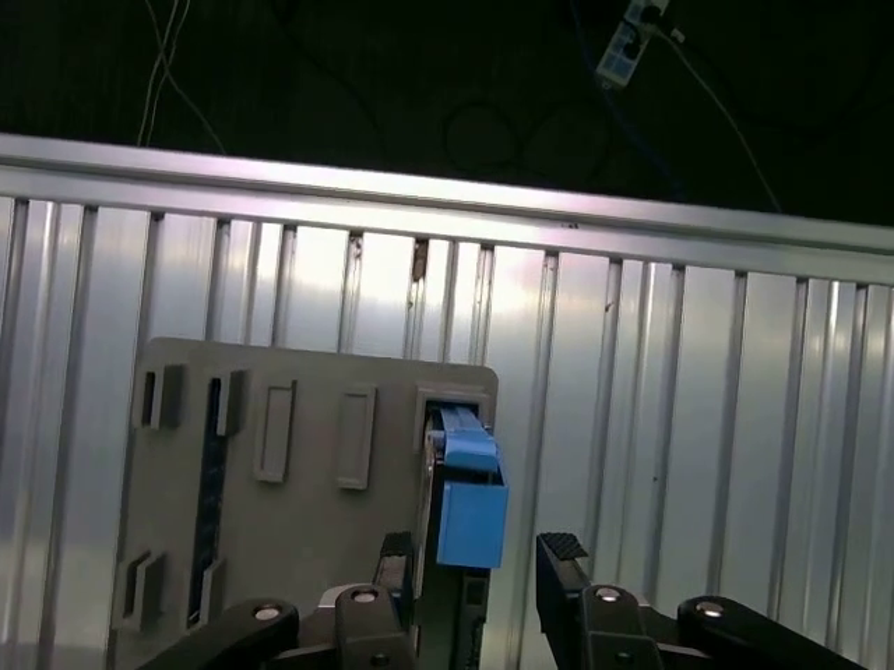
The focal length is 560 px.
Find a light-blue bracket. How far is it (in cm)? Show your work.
Location: (477, 492)
Endpoints: (443, 487), (507, 487)
Size in pixels = 507 - 443 = 64 px
True size: about 2.1 cm
Distance = focal length * true size / size in pixels = 560 * 2.1 / 64 = 18.4 cm
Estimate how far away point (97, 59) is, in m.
1.152
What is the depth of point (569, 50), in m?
1.172
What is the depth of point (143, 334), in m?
0.331
